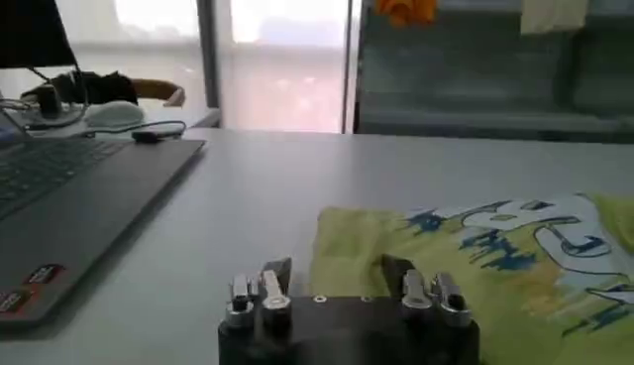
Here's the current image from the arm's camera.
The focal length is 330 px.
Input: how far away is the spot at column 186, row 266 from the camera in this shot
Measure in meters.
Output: 0.241 m, roughly.
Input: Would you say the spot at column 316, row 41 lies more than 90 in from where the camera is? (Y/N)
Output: N
